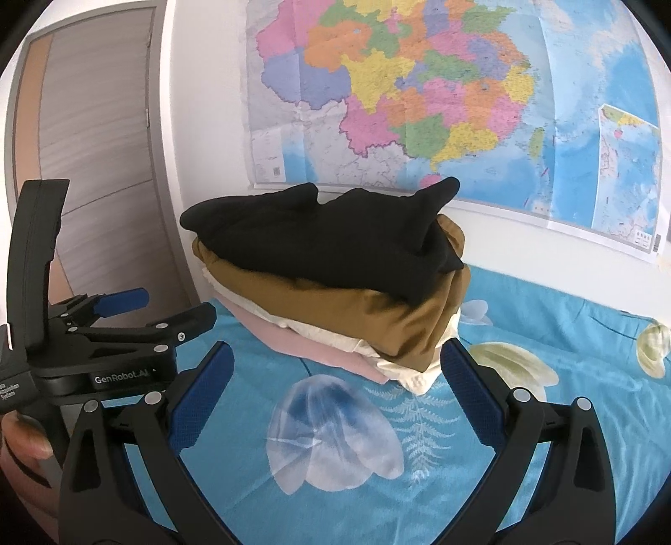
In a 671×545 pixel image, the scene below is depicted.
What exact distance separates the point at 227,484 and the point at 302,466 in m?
0.081

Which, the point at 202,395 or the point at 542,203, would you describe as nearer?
the point at 202,395

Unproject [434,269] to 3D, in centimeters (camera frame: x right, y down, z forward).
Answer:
(8.9, -0.5, 22.8)

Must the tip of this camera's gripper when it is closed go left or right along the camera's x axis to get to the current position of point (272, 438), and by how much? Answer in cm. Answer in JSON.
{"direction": "left", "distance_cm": 6.9}

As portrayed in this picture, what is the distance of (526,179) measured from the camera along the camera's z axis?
10.72 inches

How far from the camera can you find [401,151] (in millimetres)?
385

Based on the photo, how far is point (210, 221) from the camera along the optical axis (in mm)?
358

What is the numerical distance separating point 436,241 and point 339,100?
345mm

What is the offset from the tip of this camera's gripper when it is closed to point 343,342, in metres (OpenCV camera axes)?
(0.005, 0.036, 0.143)

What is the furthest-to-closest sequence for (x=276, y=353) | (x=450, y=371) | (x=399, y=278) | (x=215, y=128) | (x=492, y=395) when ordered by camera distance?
1. (x=215, y=128)
2. (x=276, y=353)
3. (x=399, y=278)
4. (x=450, y=371)
5. (x=492, y=395)

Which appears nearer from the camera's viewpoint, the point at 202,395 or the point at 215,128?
the point at 202,395

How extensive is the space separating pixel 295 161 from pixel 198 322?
1.574 ft

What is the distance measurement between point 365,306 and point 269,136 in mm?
529

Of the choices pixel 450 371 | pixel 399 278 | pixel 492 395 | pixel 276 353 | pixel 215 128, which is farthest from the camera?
pixel 215 128

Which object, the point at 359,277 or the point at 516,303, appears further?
the point at 516,303

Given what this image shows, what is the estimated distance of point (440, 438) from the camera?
20.3cm

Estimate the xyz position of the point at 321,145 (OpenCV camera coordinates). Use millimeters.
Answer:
(-33, -263, 479)

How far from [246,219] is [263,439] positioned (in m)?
0.276

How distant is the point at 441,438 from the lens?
0.666 ft

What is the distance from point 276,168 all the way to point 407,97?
368 millimetres

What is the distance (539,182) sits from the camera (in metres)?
0.262

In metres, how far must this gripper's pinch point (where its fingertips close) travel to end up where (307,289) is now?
0.135

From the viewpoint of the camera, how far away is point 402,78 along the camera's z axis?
12.43 inches

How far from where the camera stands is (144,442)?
0.137ft

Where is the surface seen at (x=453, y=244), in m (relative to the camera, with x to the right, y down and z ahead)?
(0.154, -0.041, 0.320)

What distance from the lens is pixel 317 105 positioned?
1.439 feet

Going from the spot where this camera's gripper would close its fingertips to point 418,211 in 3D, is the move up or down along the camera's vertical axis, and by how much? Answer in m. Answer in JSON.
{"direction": "up", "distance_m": 0.103}
